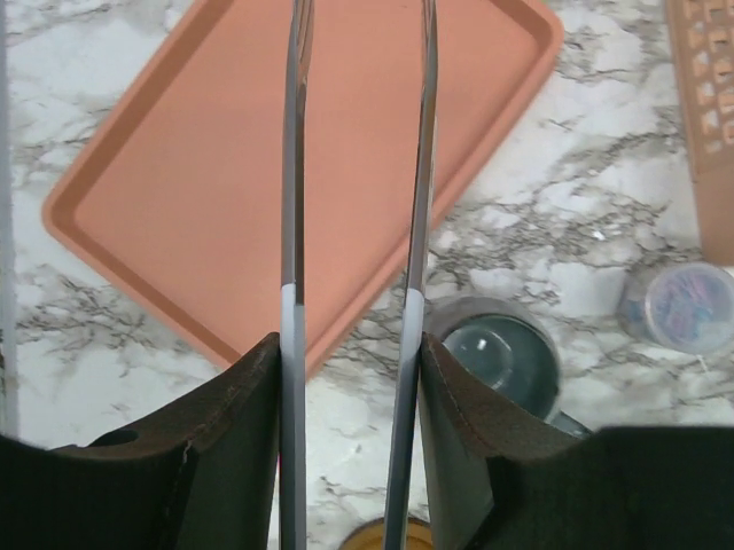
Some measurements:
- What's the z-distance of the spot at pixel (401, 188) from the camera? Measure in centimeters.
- 36.2 centimeters
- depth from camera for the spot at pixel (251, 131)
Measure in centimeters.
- 37.2 centimeters
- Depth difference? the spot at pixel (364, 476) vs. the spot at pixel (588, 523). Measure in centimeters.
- 33.9 centimeters
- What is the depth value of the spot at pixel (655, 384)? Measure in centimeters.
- 36.1 centimeters
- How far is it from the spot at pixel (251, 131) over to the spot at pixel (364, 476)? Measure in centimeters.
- 27.4 centimeters
